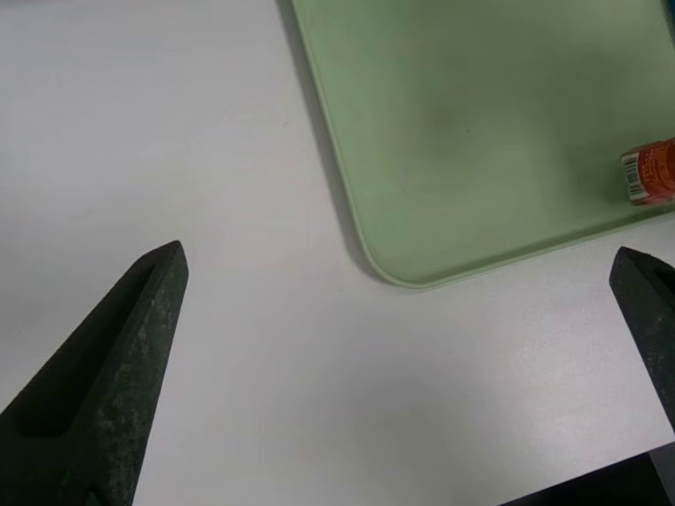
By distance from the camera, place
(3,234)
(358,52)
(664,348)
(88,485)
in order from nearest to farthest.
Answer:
(88,485) < (664,348) < (3,234) < (358,52)

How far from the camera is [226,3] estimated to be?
35.5 centimetres

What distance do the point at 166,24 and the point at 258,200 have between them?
0.389 feet

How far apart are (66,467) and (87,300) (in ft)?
0.915

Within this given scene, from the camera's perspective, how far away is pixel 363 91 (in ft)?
1.173

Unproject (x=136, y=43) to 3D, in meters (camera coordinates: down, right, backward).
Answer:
(-0.123, -0.119, -0.347)

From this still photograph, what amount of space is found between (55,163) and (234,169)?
0.102m

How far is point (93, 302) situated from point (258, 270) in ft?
0.311

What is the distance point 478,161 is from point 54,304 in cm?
26.6

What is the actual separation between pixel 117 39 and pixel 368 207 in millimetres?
178

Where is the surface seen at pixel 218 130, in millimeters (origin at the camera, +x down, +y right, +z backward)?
(-73, -71, -347)

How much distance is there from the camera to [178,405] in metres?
0.328

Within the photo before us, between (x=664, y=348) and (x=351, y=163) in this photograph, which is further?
(x=351, y=163)

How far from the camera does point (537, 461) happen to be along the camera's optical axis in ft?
1.138

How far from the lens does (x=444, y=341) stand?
13.70 inches

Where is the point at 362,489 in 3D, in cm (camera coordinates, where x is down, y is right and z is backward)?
(14.1, 1.5, -33.4)

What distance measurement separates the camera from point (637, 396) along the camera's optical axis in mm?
358

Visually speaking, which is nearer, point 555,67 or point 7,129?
point 7,129

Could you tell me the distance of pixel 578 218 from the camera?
0.364 meters

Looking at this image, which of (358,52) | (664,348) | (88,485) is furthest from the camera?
(358,52)

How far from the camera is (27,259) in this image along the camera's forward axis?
32.7 cm

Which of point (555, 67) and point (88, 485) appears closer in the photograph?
point (88, 485)

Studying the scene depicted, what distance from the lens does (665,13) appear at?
0.386 m
